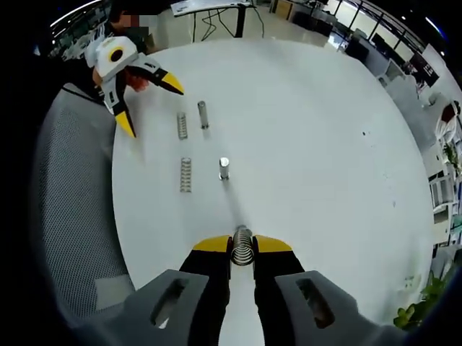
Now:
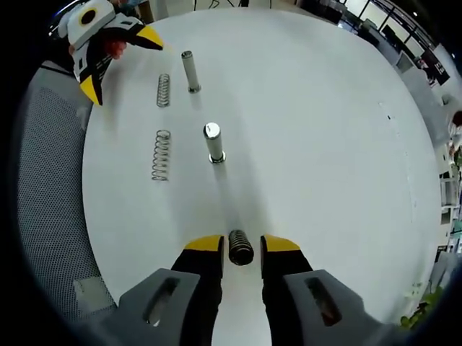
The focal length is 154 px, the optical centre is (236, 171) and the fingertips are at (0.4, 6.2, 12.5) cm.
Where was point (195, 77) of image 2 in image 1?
[206, 117]
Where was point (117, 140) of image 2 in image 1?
[144, 165]
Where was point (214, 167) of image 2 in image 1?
[223, 183]
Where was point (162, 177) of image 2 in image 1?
[187, 189]
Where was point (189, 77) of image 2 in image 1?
[203, 118]
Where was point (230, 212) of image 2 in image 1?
[236, 215]
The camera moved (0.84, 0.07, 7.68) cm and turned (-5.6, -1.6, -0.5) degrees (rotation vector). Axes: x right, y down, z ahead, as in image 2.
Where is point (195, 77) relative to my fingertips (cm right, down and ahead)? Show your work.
In image 1: (206, 117)
Lens distortion: too large to triangulate
Depth ≈ 15.0 cm
Right of the camera ≈ -4.8 cm
Down from the camera ≈ -11.0 cm
From the fingertips = (right, down, depth) - fingertips = (-4.8, -11.0, 15.0) - (0.4, 6.2, 12.5) = (-5.2, -17.2, 2.5) cm
Between the fingers? no
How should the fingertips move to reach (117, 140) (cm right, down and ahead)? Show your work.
In image 1: (144, 165)
Lens distortion: too large to triangulate
Depth ≈ 15.3 cm
Right of the camera ≈ -15.6 cm
Down from the camera ≈ -4.1 cm
From the fingertips = (right, down, depth) - fingertips = (-15.6, -4.1, 15.3) - (0.4, 6.2, 12.5) = (-16.0, -10.3, 2.8) cm
Between the fingers? no
